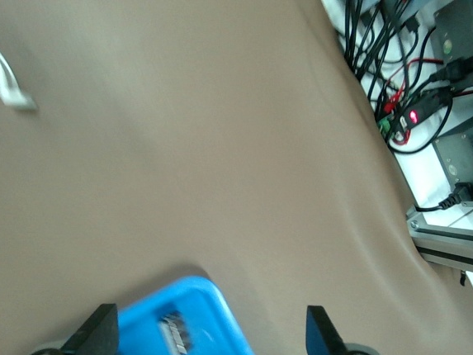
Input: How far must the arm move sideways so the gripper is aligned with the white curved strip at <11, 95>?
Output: For the white curved strip at <11, 95>: 0.238 m left.
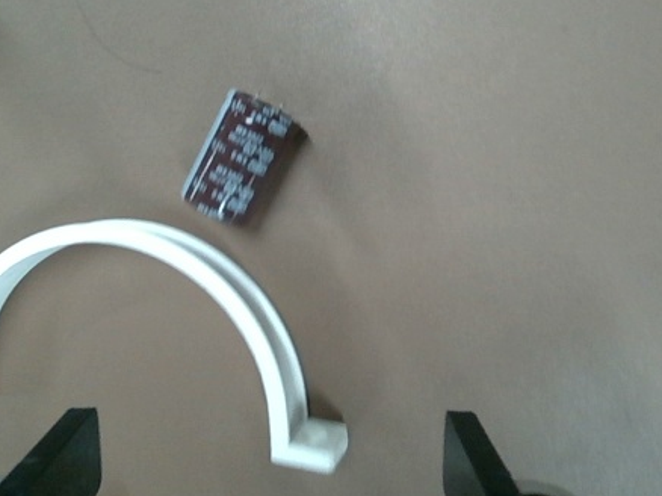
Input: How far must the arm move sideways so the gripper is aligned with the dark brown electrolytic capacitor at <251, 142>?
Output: For the dark brown electrolytic capacitor at <251, 142>: 0.010 m left.
